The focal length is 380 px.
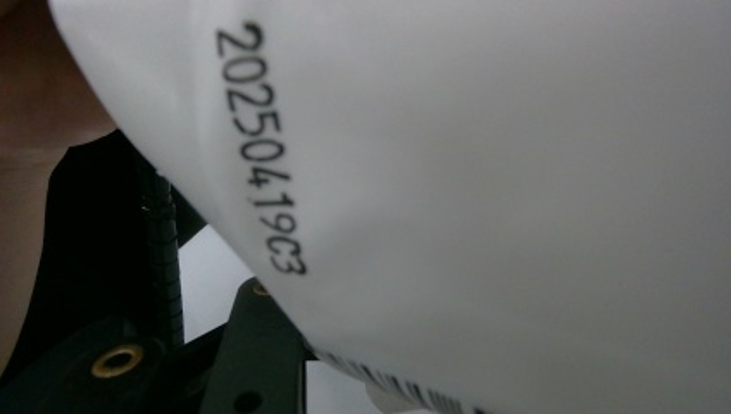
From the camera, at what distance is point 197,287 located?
0.324 metres

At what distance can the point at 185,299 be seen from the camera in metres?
0.323

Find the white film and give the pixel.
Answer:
[518,173]

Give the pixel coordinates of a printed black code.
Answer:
[262,147]
